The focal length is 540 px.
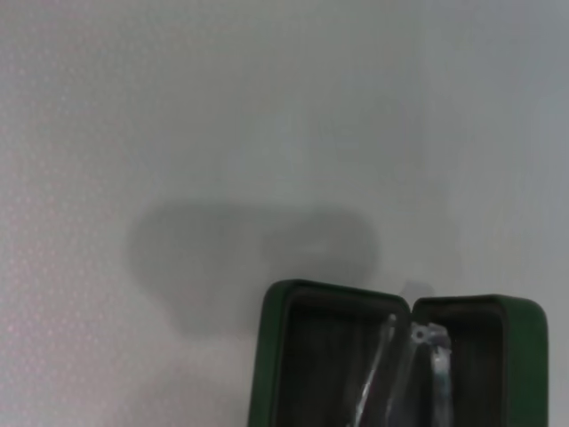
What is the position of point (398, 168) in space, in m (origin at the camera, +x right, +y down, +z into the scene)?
(0.056, -0.024, 0.278)

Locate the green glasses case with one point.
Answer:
(396,356)

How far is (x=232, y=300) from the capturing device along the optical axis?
22.0 cm

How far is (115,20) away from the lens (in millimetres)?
205

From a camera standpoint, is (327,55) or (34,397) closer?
(34,397)

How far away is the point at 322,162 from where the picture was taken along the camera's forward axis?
0.255 m

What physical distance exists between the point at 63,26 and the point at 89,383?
12.6 centimetres

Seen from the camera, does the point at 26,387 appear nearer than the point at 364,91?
Yes

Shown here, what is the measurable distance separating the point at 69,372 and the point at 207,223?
7.3cm

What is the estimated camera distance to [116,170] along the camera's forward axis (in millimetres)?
199

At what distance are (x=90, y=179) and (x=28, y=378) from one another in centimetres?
7.0

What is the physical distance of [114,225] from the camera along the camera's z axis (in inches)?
7.75

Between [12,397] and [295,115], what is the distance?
0.520 ft

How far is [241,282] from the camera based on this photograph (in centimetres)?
22.3

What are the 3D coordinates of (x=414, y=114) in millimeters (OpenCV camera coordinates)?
(67, -54, 289)

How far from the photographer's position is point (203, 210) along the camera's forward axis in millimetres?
217

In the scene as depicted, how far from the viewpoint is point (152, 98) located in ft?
0.689

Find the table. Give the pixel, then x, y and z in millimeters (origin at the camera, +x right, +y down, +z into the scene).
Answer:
(178,133), at (-45, -32, 214)
